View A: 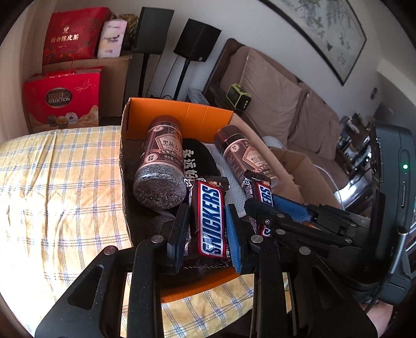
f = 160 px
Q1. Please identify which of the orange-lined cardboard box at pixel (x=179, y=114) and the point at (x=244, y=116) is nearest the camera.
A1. orange-lined cardboard box at pixel (x=179, y=114)

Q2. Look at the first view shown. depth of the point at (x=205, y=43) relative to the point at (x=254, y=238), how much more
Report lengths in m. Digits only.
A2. 0.553

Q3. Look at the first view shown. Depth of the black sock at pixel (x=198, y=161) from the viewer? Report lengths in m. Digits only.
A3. 0.281

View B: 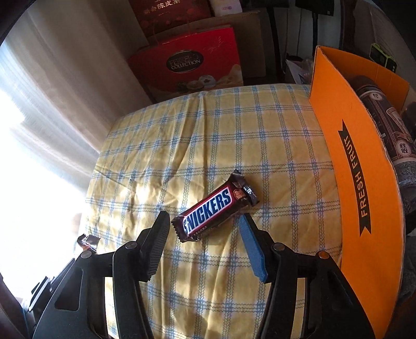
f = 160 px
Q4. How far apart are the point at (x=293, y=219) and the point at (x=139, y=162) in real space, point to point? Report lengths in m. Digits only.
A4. 0.207

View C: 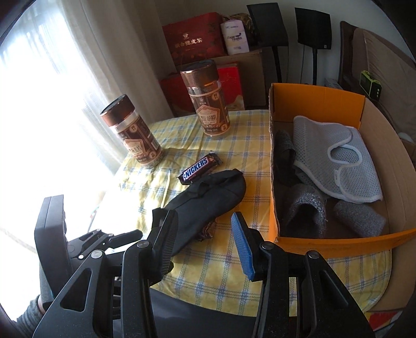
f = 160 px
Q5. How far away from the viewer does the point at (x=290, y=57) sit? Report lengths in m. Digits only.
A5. 0.645

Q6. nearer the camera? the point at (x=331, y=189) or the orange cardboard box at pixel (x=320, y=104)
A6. point at (x=331, y=189)

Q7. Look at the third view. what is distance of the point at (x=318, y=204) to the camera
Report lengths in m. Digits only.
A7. 0.118

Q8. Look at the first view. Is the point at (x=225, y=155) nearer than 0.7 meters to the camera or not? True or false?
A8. True.

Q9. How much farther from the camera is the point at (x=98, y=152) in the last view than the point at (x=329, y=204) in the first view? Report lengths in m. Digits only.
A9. 0.090

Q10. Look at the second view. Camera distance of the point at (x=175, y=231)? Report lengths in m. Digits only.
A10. 0.158

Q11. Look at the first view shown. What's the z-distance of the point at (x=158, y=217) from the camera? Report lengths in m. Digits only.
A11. 0.202

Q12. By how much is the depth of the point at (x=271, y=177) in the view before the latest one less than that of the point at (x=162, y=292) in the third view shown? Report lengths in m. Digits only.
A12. 0.024

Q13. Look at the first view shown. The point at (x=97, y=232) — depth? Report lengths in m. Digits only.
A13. 0.167

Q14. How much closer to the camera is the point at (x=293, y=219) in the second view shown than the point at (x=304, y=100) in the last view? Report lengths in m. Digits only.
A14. 0.128

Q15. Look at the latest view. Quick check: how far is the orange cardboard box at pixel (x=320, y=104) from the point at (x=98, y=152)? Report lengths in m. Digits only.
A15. 0.660

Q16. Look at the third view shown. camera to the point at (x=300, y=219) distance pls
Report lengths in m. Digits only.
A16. 0.139

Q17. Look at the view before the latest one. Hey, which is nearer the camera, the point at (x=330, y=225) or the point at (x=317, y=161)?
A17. point at (x=330, y=225)

